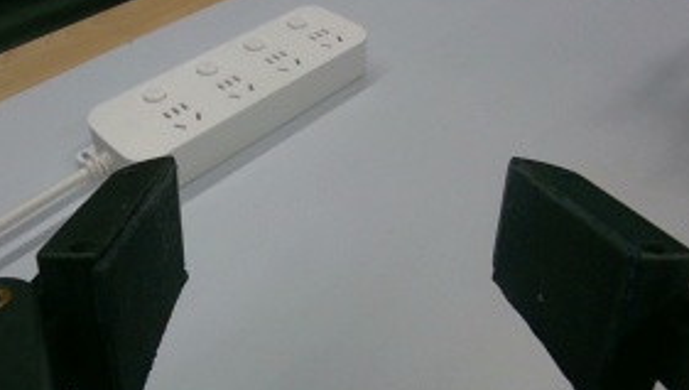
Input: Which one is more in the foreground, the white power strip at pixel (231, 91) or the surface at (643, 339)?
Output: surface at (643, 339)
Input: What depth does the camera see the surface at (521, 131) at (centimetres)? Leave out the unit.
Output: 37.3
Input: Distance from the surface at (430, 118) to the white power strip at pixel (231, 91) (centimetres)? Leave out the unit.
Output: 13.8
Input: Report the point-to-point distance between the surface at (643, 339) and the surface at (685, 15). In centimetres, please. Leave out the unit.
Output: 51.0
Input: Quick one: depth of the surface at (685, 15) (centimetres)? Leave out the unit.
Output: 48.8
